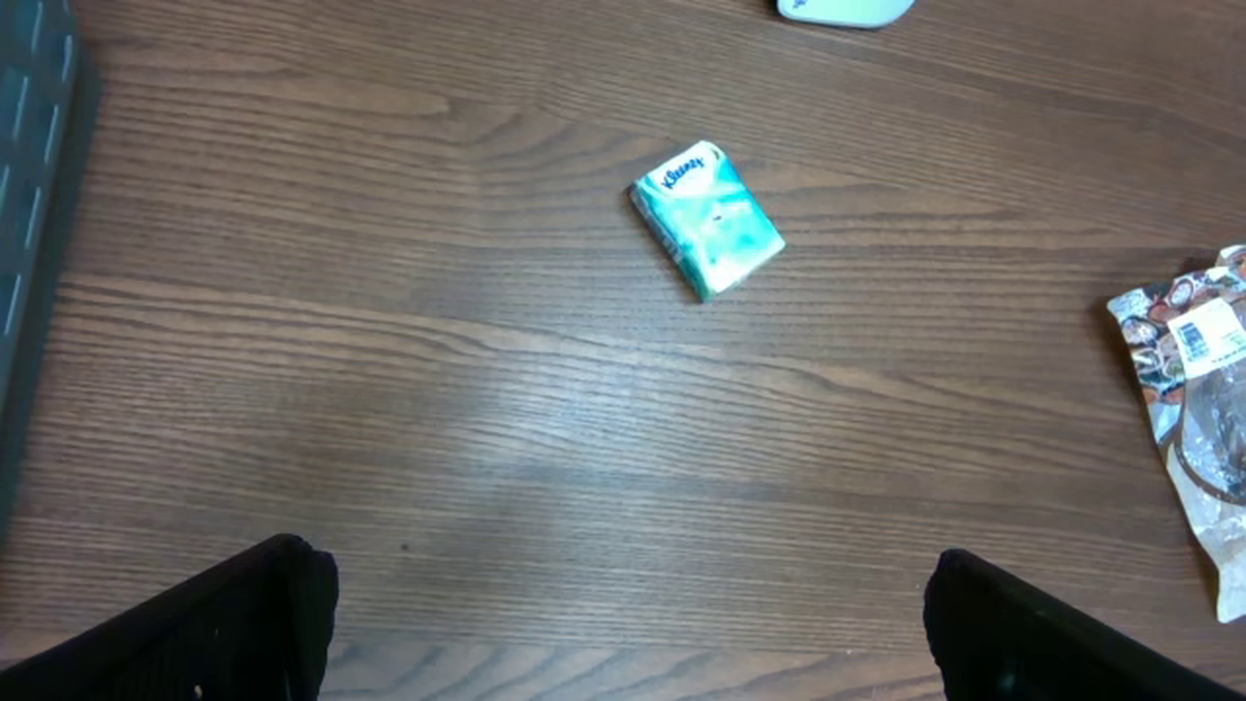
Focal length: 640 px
Prompt: If a cursor that belongs on the teal tissue pack sat on the packet at pixel (1182,314) instead, which way would it be off, right or left?
Response: right

Prompt: Which object has less sideways clearance from the picture's right border, the teal tissue pack or the packet at pixel (1182,314)?
Response: the packet

